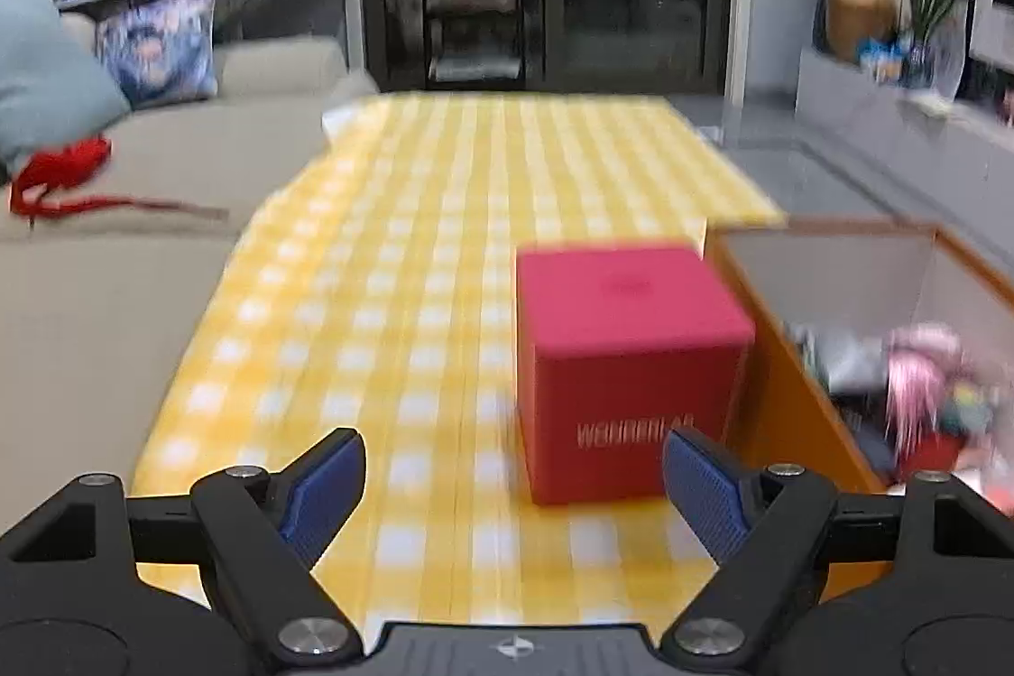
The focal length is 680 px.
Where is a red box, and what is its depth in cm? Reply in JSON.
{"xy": [633, 343], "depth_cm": 32.4}
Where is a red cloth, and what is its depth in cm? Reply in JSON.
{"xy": [67, 167], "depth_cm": 82.4}
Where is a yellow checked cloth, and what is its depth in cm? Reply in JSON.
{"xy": [363, 306], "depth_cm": 57.9}
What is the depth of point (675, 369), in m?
0.323
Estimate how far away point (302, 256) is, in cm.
66.3
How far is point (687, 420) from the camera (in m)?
0.334
